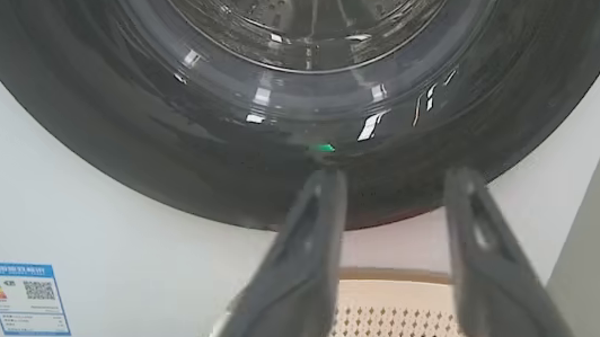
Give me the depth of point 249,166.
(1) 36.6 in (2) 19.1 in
2
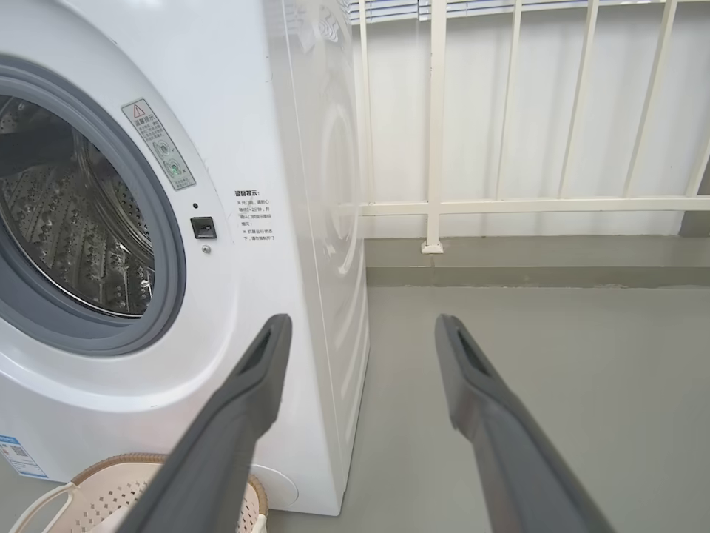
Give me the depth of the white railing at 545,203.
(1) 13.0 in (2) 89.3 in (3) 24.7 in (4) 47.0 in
4
